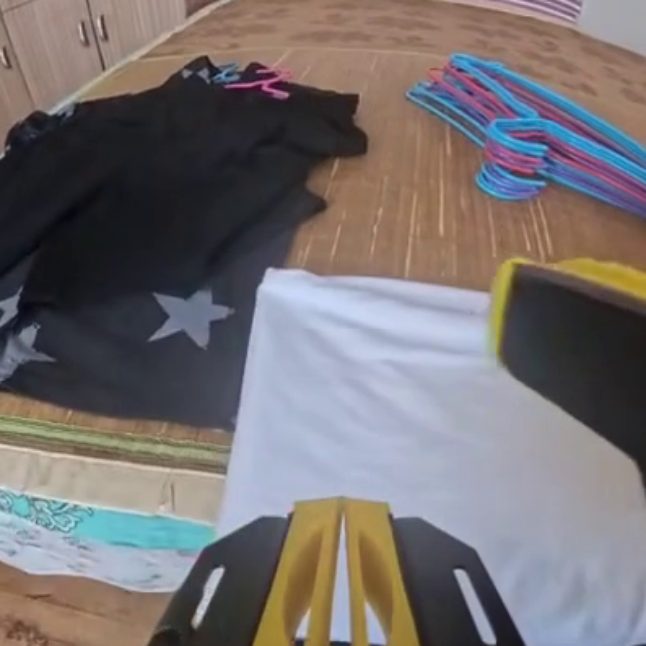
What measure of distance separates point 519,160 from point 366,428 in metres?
0.400

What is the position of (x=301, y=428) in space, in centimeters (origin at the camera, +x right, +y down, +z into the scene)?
(-1.5, 7.2, 31.8)

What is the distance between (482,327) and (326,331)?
12.9 cm

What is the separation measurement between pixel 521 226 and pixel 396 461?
0.374 meters

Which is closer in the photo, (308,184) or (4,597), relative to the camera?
(308,184)

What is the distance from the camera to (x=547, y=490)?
278 mm

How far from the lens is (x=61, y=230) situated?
0.522 m

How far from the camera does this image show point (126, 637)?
2.352 feet

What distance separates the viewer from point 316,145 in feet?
1.951

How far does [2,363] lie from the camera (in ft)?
1.283

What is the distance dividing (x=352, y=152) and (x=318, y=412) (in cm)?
41.6

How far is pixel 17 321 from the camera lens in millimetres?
425

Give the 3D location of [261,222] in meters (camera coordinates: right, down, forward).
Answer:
(-0.065, -0.110, 0.509)

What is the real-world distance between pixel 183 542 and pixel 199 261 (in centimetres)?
27.0

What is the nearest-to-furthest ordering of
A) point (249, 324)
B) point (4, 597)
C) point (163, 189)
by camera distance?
1. point (249, 324)
2. point (163, 189)
3. point (4, 597)

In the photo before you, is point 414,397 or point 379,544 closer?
point 379,544

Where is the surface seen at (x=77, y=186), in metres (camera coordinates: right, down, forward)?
(-0.315, -0.200, 0.576)

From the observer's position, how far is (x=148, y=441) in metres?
0.340

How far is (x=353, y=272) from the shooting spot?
1.515 feet

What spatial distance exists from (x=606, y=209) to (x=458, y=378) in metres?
0.449

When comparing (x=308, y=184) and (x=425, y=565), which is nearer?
(x=425, y=565)

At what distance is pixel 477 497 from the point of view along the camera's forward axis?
27.7 cm

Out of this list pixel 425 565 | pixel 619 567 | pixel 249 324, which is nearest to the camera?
pixel 425 565
